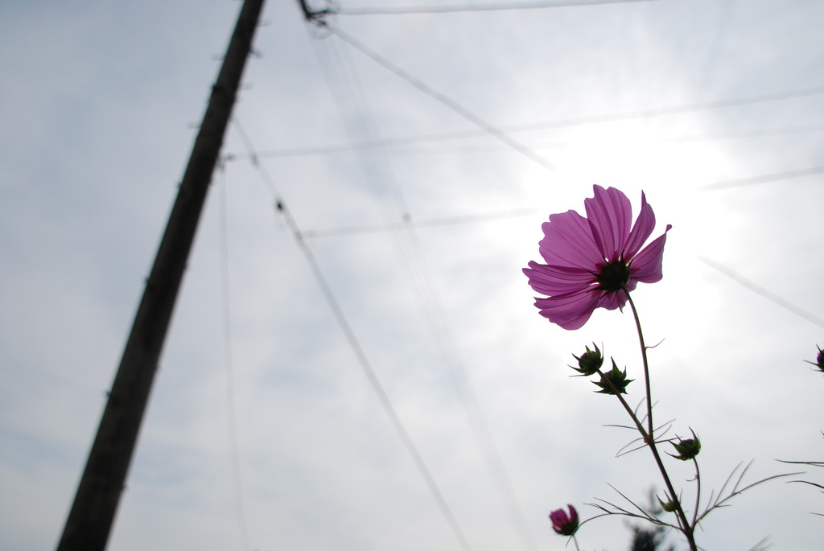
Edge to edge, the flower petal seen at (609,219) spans 0.020 m.
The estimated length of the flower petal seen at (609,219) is 0.033 m.
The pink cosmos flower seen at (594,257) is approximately 0.072 m in width.
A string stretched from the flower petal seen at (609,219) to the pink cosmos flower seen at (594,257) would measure 0.019 m.
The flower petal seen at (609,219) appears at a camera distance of 0.293 m.
